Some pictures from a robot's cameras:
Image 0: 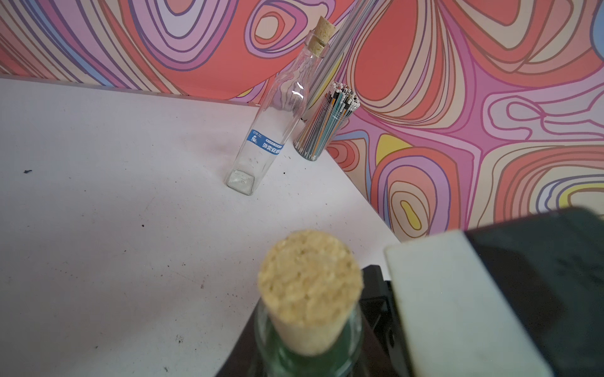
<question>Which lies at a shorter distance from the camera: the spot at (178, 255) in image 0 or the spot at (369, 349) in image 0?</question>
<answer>spot at (369, 349) in image 0</answer>
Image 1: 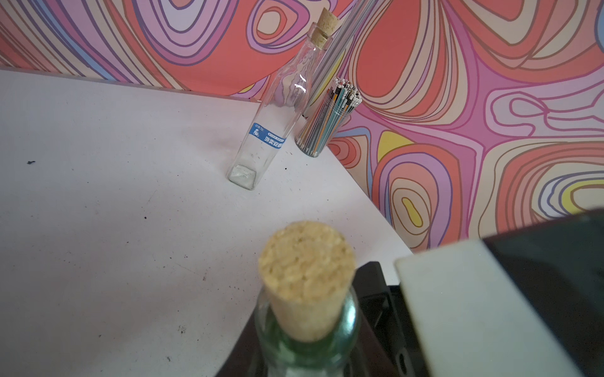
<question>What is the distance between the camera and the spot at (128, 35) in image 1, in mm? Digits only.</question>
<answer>361</answer>
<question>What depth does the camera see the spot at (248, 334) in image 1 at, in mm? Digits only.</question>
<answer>69</answer>
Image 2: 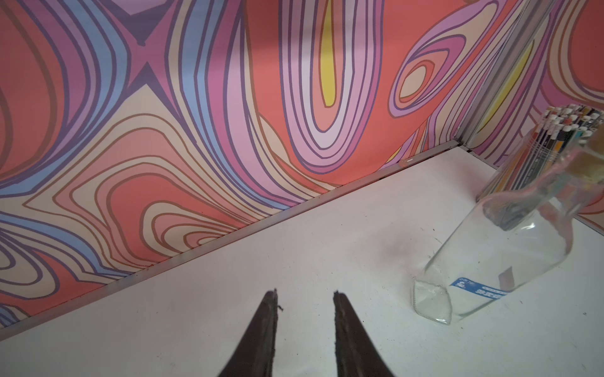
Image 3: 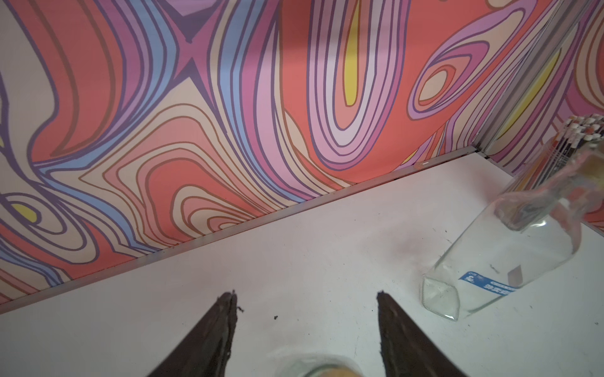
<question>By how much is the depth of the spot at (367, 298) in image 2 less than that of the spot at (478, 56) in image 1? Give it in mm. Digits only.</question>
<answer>181</answer>
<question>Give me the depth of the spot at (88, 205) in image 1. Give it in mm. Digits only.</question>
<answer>239</answer>
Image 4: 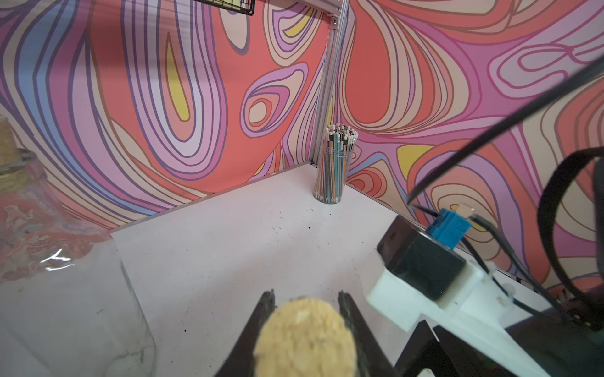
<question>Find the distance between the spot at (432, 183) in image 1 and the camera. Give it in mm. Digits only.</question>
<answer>599</answer>
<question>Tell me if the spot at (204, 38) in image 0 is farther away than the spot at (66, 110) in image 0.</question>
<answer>Yes</answer>
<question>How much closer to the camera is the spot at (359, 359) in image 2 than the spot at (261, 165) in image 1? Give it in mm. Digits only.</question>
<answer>290</answer>
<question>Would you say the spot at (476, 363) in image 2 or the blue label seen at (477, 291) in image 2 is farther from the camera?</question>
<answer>spot at (476, 363) in image 2</answer>
